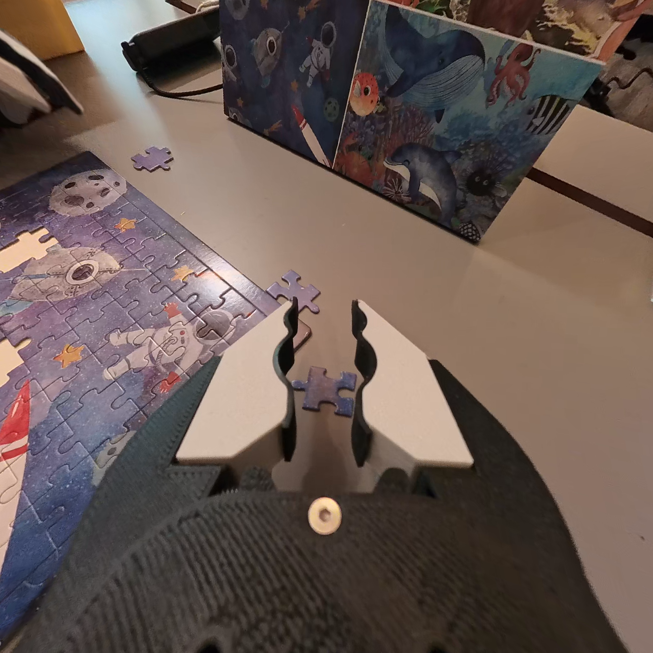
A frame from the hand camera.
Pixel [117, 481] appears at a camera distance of 6 cm.
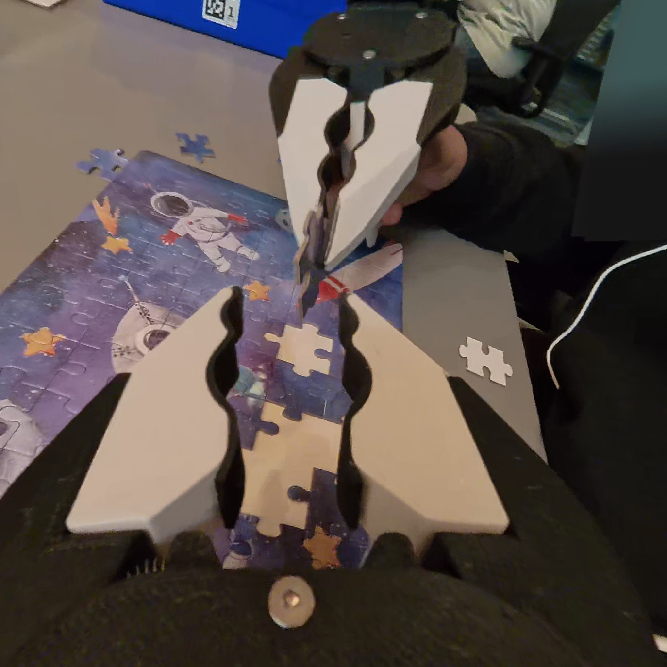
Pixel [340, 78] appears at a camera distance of 19 cm.
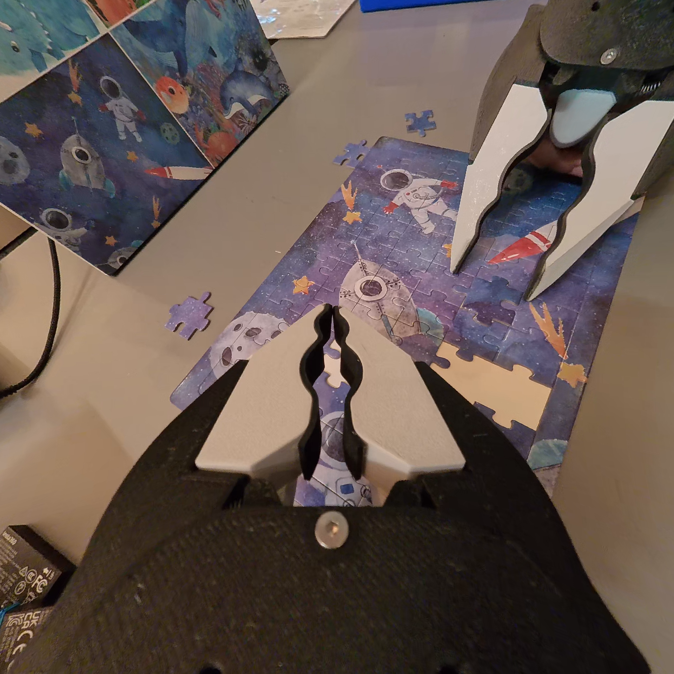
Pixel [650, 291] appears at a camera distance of 17 cm.
